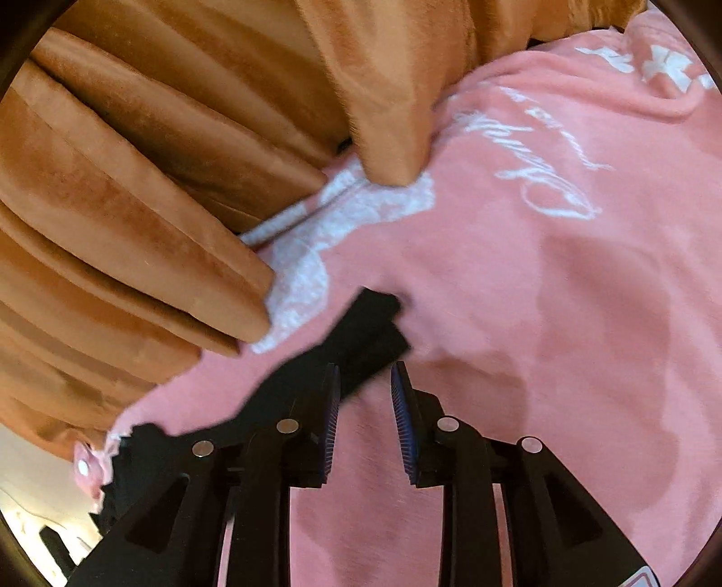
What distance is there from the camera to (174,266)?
0.18 meters

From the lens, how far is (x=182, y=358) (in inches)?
12.00

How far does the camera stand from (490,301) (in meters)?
0.14

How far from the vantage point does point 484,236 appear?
15.9cm

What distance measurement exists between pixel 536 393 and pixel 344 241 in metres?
0.19

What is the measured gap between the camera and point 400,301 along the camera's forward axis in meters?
0.17

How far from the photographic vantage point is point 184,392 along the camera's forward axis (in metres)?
0.30

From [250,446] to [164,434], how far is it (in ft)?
1.16

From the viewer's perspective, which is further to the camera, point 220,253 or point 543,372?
point 220,253

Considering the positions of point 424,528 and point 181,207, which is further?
point 181,207

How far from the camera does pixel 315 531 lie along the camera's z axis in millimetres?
129

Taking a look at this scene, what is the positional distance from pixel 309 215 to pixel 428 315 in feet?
0.65

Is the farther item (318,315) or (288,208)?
(288,208)

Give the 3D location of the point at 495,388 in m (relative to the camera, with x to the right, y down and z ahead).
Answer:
(0.064, 0.040, 0.122)

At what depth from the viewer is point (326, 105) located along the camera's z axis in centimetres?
26.4

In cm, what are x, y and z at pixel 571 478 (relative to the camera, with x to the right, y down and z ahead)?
(5.7, 4.7, 4.9)

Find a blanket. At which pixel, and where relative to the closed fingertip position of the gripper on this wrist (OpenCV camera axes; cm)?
(316,253), offset (-4.6, -8.6, 12.6)

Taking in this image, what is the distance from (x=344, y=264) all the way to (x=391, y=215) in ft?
0.18
